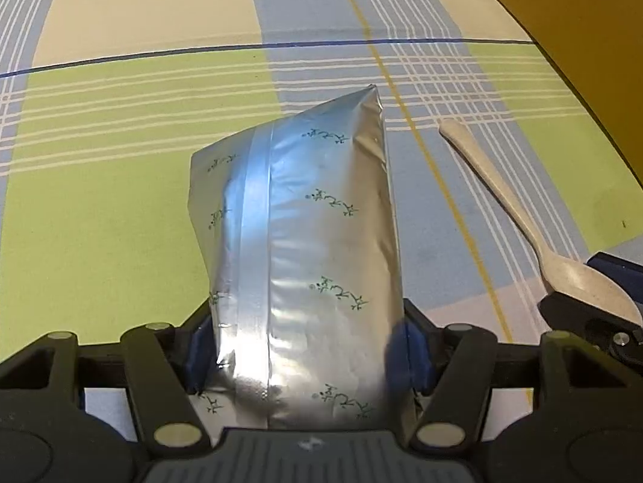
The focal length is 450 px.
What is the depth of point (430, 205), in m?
0.22
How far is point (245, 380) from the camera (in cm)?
10.6
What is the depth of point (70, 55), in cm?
23.5
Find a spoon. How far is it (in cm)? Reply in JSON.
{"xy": [568, 277], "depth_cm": 19.4}
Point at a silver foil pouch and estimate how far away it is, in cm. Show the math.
Pixel: (290, 206)
Opposite edges: (208, 276), (398, 257)
Span in pixels = √((398 - 208)² + (276 - 257)²) = 191 px
True span ≈ 5.7 cm
Depth = focal length · true span / span in pixels = 450 · 5.7 / 191 = 13.4 cm
